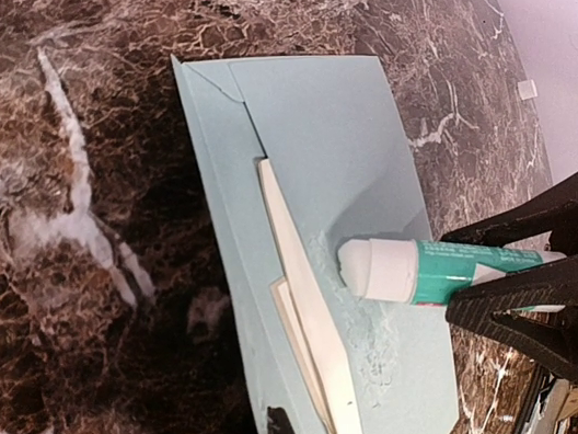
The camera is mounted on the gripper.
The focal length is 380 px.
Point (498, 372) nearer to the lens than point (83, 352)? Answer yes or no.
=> no
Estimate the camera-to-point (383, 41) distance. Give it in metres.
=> 0.180
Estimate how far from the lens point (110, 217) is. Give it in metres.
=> 0.084
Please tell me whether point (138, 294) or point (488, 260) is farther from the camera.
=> point (488, 260)
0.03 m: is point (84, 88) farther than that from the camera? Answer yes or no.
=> yes
